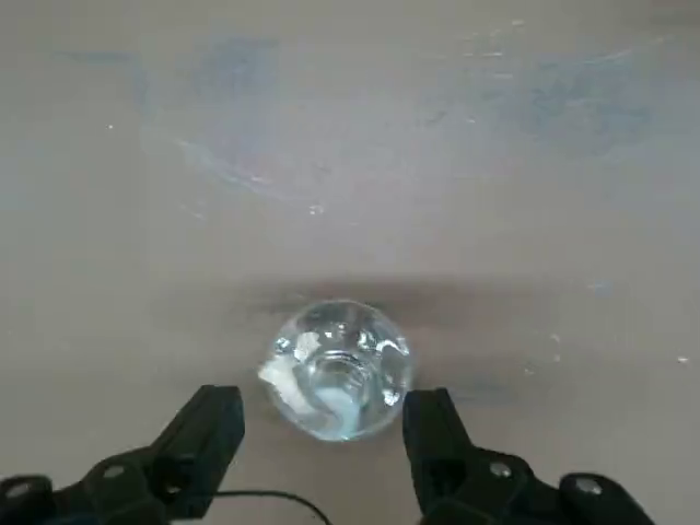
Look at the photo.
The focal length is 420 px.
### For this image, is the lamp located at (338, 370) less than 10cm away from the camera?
No

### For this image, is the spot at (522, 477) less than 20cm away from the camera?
Yes

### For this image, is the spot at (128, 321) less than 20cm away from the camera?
No

